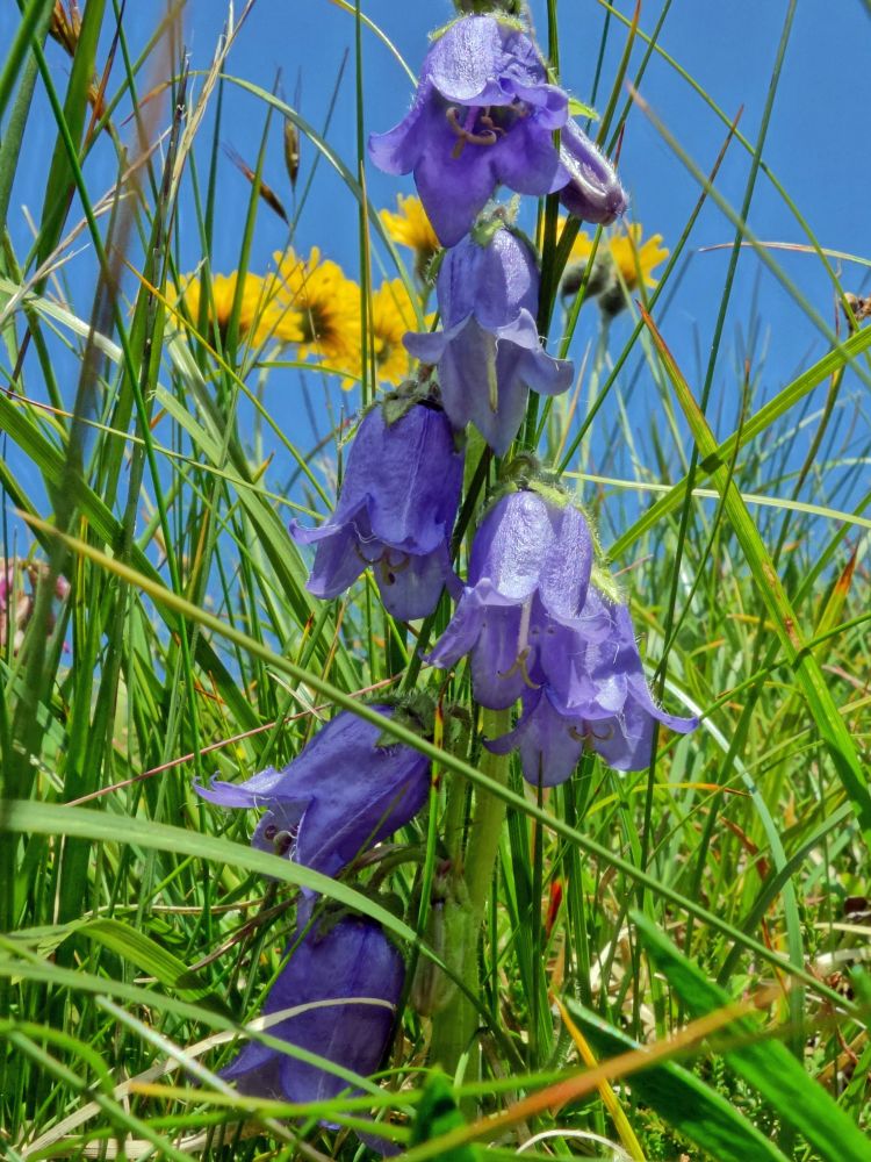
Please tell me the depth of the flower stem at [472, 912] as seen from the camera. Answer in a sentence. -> The camera is 23.2 centimeters from the flower stem at [472, 912].
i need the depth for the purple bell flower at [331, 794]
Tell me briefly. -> Somewhere near 23.8 centimeters.
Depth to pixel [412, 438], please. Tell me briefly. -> 24.3 centimeters from the camera.
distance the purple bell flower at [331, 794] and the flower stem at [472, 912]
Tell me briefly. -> About 2.3 centimeters apart.
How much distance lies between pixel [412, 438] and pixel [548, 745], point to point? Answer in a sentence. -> My estimate is 4.2 centimeters.
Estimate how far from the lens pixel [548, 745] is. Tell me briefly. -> Maybe 23.8 centimeters.
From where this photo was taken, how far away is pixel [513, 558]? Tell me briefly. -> Estimated at 23.3 centimeters.
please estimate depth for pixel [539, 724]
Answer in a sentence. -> That's 23.8 centimeters.
